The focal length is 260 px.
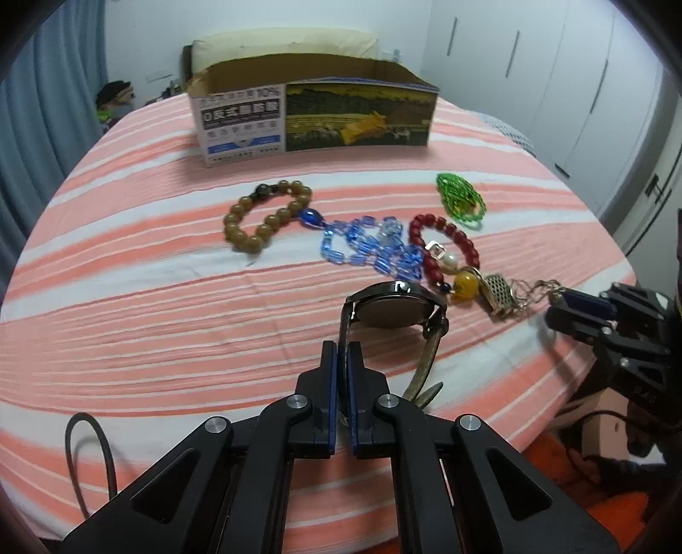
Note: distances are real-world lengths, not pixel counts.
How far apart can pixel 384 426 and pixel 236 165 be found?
0.838 ft

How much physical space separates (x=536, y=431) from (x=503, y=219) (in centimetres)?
20.0

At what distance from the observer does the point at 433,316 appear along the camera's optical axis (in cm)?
12.5

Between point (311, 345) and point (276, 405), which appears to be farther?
point (311, 345)

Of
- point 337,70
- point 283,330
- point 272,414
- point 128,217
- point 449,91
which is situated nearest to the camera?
point 272,414

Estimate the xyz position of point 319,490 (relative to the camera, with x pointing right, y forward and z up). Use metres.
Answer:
(-0.009, 0.087, -0.090)

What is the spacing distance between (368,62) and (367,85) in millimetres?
211

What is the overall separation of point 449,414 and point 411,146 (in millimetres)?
299

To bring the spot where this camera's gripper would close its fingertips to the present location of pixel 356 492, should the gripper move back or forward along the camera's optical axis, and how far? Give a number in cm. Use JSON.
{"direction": "back", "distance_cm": 4.3}

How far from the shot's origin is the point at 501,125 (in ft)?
2.588

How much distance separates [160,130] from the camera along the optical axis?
12.09 inches

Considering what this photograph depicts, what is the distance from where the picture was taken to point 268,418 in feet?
0.227

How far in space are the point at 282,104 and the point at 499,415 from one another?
0.967 ft

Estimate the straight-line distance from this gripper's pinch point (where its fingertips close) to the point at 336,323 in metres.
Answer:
0.017

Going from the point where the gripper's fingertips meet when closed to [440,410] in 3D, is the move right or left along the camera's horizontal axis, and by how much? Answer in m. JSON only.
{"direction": "right", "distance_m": 0.051}

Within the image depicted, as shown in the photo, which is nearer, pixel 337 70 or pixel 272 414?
pixel 272 414

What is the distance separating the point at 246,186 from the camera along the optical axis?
21.0 cm

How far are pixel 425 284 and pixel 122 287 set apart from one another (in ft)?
0.676

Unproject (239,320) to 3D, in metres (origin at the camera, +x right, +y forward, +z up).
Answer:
(-0.054, 0.136, -0.021)

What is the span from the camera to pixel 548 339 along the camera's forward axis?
142 mm

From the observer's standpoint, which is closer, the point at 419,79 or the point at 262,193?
the point at 262,193

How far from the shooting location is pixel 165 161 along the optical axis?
0.780 feet

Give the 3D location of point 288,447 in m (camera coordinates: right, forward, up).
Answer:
(-0.015, 0.063, -0.047)

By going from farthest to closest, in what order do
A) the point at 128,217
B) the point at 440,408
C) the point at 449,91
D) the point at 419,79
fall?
the point at 449,91 → the point at 419,79 → the point at 128,217 → the point at 440,408

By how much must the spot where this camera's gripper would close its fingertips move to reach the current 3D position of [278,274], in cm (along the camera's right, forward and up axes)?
(-3.7, 2.6, 4.0)

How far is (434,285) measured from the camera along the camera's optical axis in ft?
0.522

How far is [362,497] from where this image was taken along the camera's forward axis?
0.284 ft
